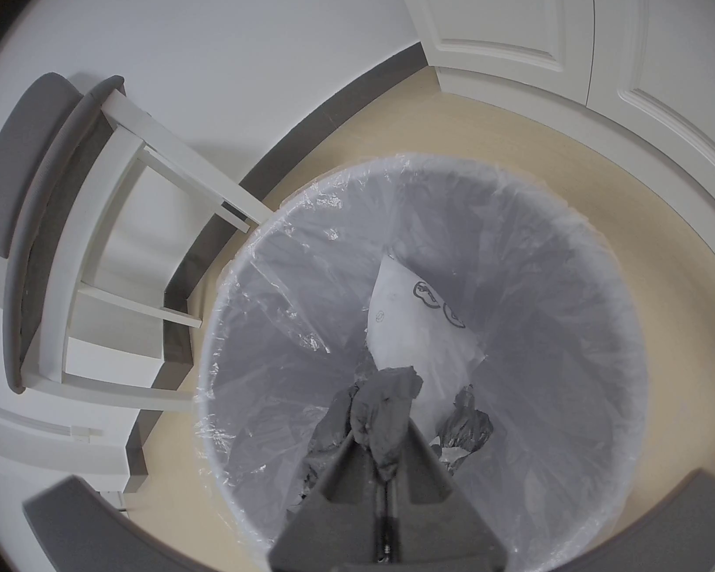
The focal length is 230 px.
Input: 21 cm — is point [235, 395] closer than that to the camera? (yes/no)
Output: Yes.
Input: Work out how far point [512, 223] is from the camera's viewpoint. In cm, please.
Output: About 8.5 cm.
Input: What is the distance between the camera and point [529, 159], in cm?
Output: About 31.6 cm.
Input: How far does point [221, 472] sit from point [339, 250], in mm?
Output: About 161 mm.
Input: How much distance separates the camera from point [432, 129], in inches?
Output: About 17.9 in.
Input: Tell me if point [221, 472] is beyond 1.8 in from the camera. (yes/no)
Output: Yes.
